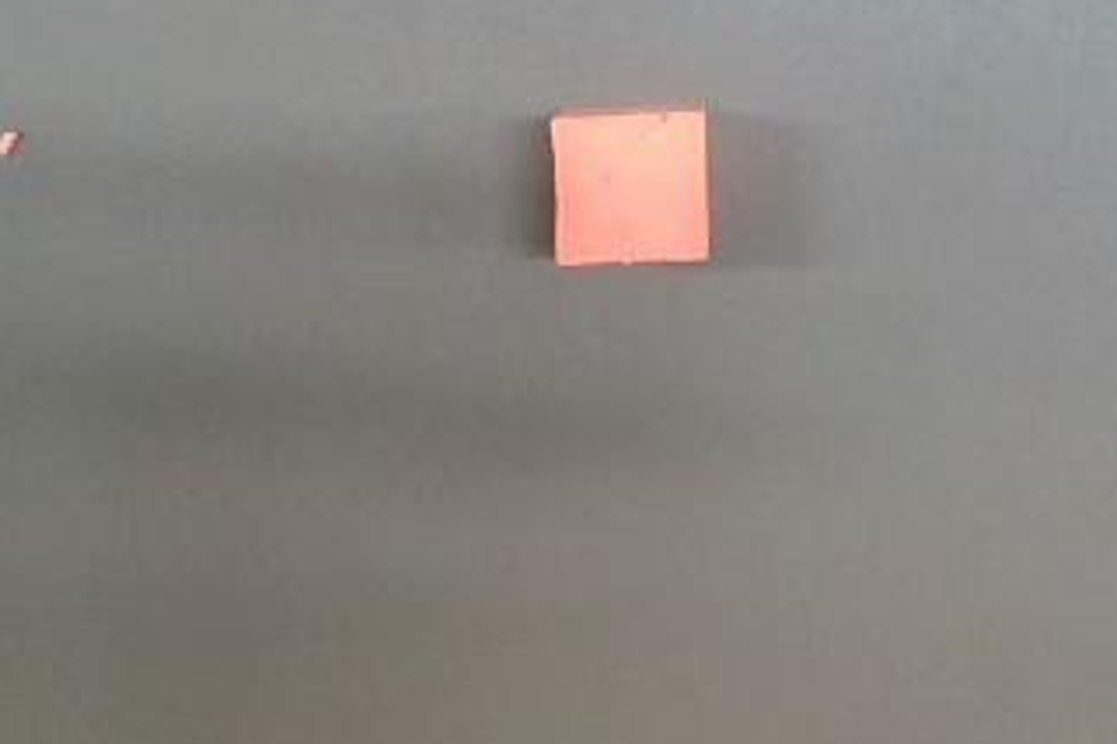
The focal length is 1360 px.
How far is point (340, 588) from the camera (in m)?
0.65
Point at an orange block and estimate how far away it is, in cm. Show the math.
Pixel: (626, 165)
Opposite edges: (556, 186), (706, 186)
Size in the image = 706 - 556 = 150 px
Actual size ≈ 6.0 cm
Depth = focal length × actual size / size in the image = 1360 × 6.0 / 150 = 54.4 cm
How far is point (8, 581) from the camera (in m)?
0.65
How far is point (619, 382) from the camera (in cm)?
62.3
